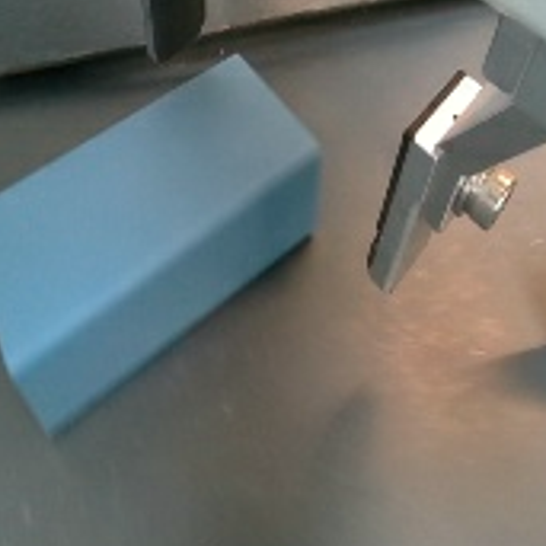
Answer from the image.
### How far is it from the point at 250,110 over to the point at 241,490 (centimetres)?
Approximately 8.8 cm.

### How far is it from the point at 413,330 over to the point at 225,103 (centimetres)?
Approximately 8.3 cm.

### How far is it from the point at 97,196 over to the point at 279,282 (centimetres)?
Approximately 6.3 cm.

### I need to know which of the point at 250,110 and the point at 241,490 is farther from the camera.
The point at 250,110.

